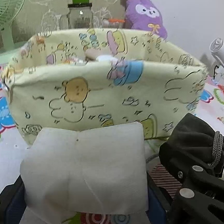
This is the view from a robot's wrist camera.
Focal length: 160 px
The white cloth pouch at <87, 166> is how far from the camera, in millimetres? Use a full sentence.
In camera coordinates, the white cloth pouch at <87, 166> has a depth of 89 millimetres.
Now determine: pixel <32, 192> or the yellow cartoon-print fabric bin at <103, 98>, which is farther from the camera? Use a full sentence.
In terms of distance to the camera, between pixel <32, 192> and the yellow cartoon-print fabric bin at <103, 98> the larger belongs to the yellow cartoon-print fabric bin at <103, 98>.
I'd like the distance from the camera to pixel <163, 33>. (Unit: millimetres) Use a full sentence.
From the viewpoint of this photo, pixel <163, 33> is 480 millimetres away.
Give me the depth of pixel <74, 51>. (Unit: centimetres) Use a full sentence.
The estimated depth of pixel <74, 51> from the camera is 23.6 centimetres.
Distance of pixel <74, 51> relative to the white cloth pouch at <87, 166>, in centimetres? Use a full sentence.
The vector from the white cloth pouch at <87, 166> to pixel <74, 51> has a length of 20.0 centimetres.
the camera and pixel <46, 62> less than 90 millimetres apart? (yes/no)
no
